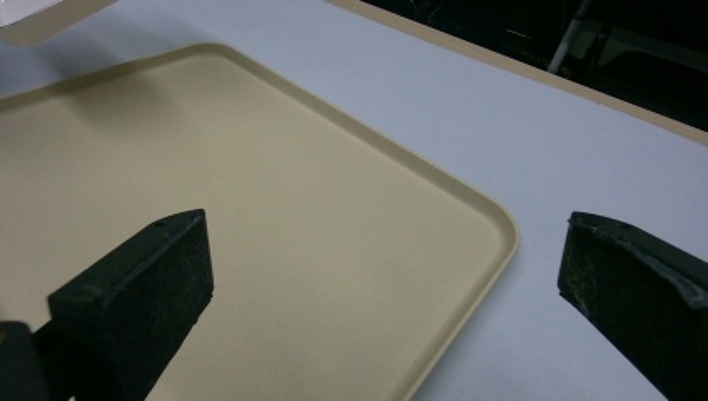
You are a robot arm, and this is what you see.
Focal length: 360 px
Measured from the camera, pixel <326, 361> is 7.2 inches away.
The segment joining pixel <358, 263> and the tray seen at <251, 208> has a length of 3.3 inches.
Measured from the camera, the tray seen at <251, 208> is 9.8 inches away.
